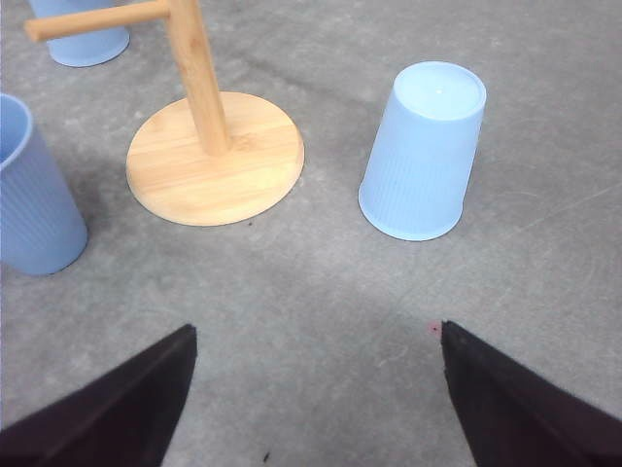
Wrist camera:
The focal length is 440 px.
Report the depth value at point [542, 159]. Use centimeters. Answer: 38.7 centimeters
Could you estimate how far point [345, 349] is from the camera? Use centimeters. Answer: 29.0 centimeters
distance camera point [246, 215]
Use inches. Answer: 13.7 inches
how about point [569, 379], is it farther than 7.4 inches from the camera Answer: yes
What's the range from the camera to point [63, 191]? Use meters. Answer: 0.298 meters
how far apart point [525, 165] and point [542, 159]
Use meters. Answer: 0.019 meters
